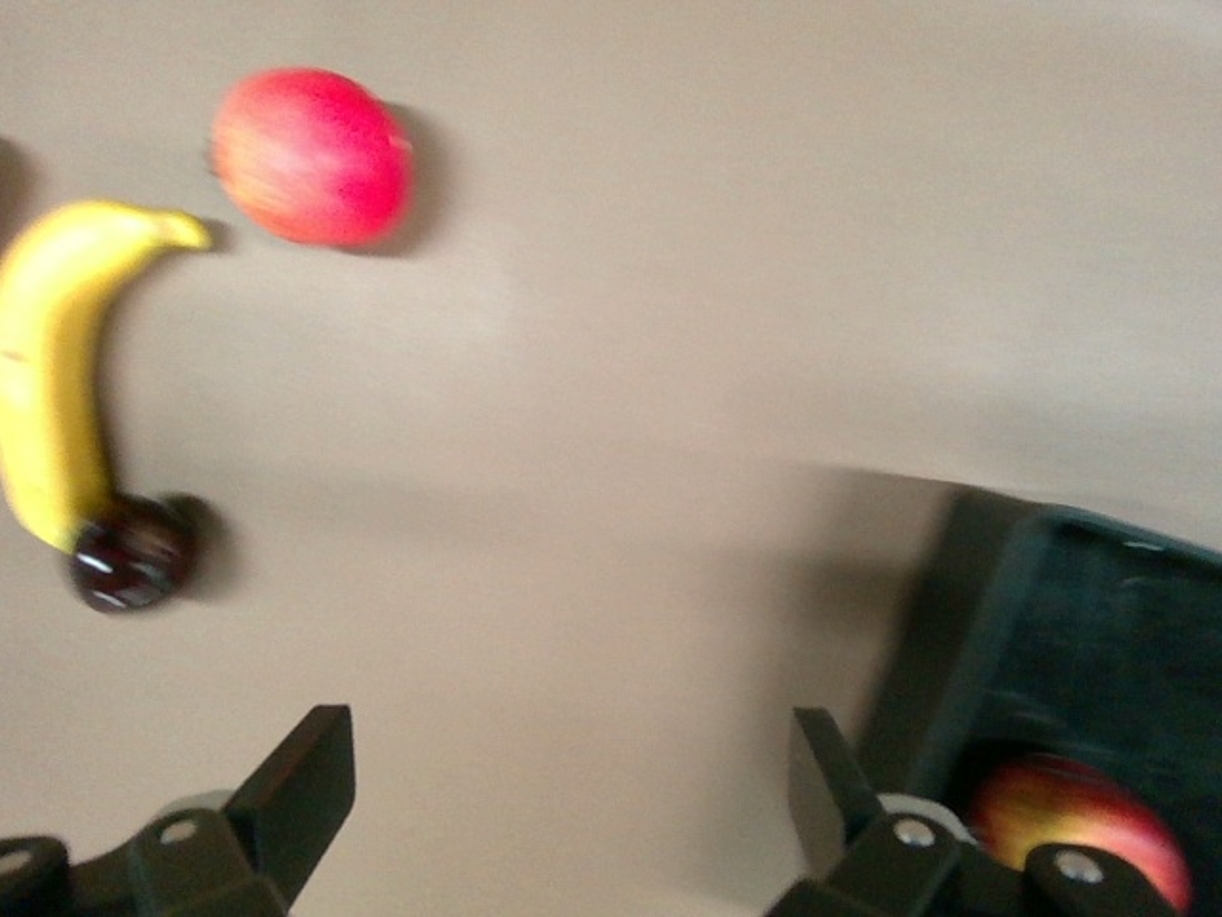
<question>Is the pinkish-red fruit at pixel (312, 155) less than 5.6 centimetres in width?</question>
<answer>no</answer>
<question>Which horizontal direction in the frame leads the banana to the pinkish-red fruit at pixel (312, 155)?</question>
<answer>right</answer>
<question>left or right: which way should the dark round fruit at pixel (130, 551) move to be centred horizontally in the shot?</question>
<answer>right</answer>
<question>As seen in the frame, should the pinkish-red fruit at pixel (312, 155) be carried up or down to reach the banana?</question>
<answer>down</answer>
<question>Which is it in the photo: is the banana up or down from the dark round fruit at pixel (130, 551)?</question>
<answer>up</answer>
